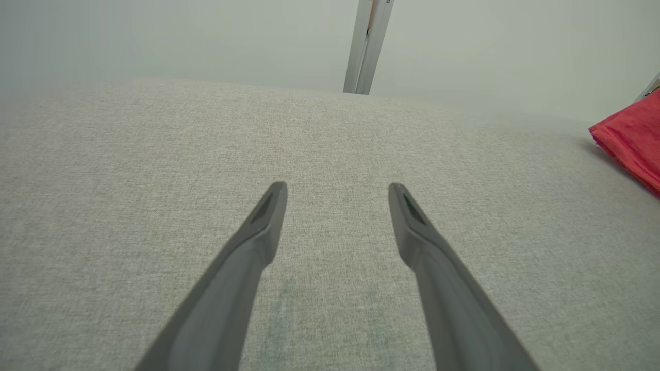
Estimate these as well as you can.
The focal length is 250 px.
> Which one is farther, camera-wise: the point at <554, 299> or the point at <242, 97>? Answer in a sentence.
For the point at <554, 299> versus the point at <242, 97>, the deeper object is the point at <242, 97>.
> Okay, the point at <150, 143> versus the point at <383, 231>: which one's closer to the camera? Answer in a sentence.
Comparing how far the point at <150, 143> and the point at <383, 231> are from the camera, the nearer is the point at <383, 231>.
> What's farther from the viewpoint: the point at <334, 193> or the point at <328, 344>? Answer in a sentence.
Of the point at <334, 193> and the point at <328, 344>, the camera is farther from the point at <334, 193>.
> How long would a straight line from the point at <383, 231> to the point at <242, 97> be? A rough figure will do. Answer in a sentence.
In the real scene, the point at <383, 231> and the point at <242, 97> are separated by 0.24 metres, point to point.
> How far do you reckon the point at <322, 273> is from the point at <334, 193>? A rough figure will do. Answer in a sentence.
The point at <334, 193> lies at a distance from the point at <322, 273> of about 0.07 metres.
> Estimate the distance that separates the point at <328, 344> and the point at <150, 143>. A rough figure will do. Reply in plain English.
Straight-line distance, the point at <328, 344> to the point at <150, 143>: 0.21 metres.
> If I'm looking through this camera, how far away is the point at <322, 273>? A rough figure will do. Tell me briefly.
The point at <322, 273> is at a depth of 0.15 metres.
